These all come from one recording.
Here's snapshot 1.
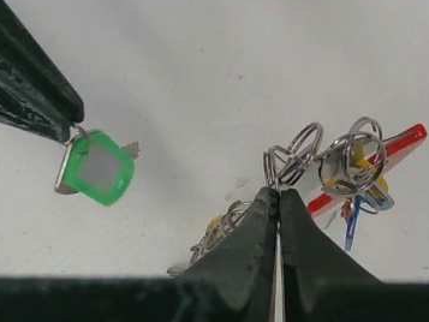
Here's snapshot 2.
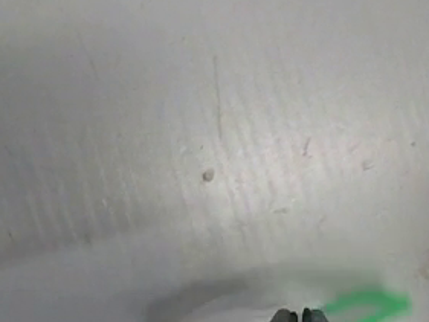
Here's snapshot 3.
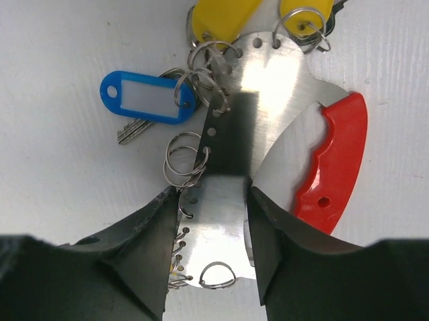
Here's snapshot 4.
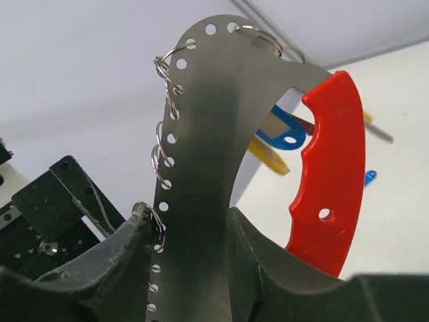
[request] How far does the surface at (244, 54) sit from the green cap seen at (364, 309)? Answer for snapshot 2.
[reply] It comes to 8.9 centimetres.
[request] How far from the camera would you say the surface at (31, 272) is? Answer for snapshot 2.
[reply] I'd say 17.2 centimetres.
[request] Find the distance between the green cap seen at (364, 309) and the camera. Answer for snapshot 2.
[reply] Approximately 18.9 centimetres.
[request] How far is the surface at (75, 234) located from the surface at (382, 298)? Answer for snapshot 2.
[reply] About 9.8 centimetres.
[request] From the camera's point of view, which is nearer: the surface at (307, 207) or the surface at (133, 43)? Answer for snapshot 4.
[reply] Closer: the surface at (307, 207)
